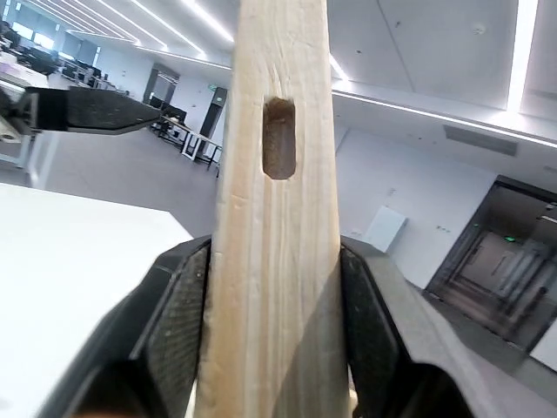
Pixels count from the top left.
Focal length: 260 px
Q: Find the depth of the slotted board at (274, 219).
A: 8.2 cm
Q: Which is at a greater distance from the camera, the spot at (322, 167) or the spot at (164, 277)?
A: the spot at (322, 167)
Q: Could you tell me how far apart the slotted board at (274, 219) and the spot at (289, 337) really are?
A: 3.4 cm
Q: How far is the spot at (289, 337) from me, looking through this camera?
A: 7.3 cm
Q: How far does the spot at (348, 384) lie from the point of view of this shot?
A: 7.3 cm
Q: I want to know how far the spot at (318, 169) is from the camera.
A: 8.8 cm
